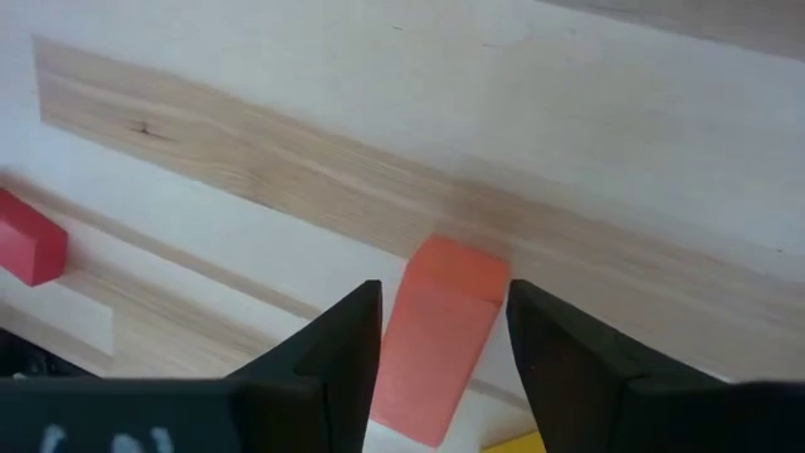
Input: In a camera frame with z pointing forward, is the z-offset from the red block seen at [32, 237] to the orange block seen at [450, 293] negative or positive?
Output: negative
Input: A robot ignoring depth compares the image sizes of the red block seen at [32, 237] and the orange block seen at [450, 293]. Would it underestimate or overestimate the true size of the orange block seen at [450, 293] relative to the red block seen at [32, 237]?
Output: overestimate
